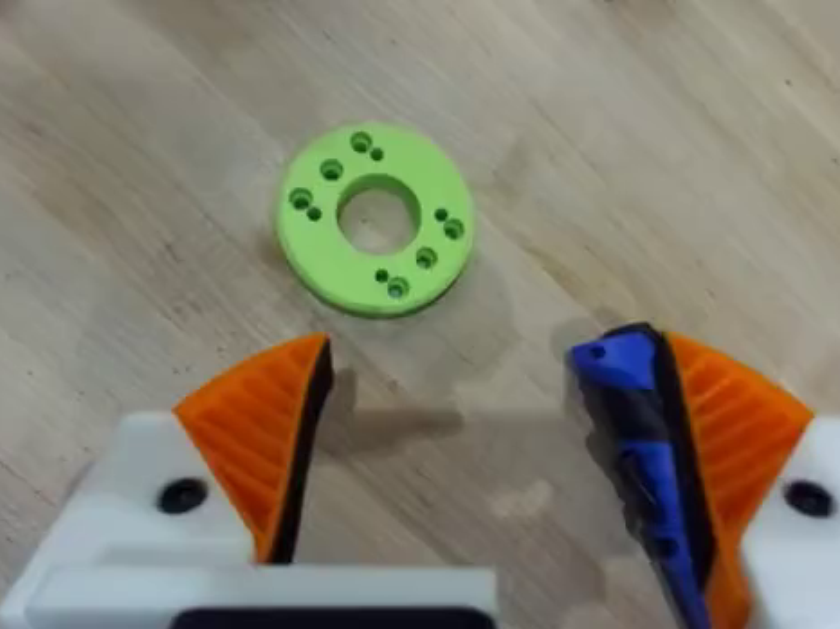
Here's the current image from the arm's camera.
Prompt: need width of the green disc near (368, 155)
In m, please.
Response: About 0.09 metres

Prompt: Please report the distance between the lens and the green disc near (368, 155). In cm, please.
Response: About 30 centimetres

